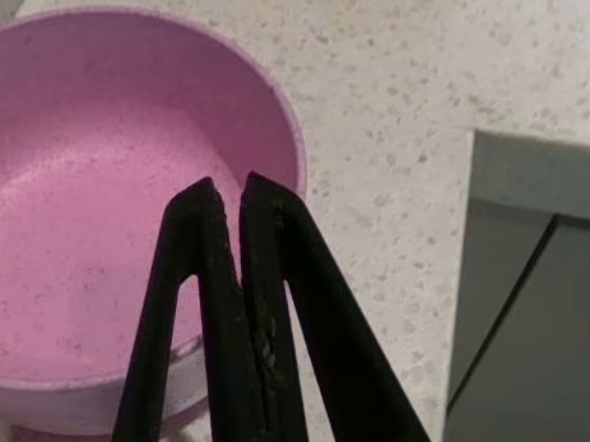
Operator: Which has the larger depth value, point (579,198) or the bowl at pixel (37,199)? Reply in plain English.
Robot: Ranking point (579,198) and the bowl at pixel (37,199) by depth, the farther comes out as point (579,198).
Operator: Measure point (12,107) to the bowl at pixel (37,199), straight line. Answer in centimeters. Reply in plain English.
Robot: distance from point (12,107) to the bowl at pixel (37,199) is roughly 3.1 centimetres
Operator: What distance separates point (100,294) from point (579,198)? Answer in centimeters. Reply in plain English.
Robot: From point (100,294) to point (579,198) it is 17.1 centimetres.
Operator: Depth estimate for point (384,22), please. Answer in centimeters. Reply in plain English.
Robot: Point (384,22) lies at roughly 31.7 centimetres from the camera.
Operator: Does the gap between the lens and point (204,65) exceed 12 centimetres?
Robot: yep
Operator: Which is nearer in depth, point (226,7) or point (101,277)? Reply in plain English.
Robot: Comparing point (226,7) with point (101,277), the nearer to the camera is point (101,277).
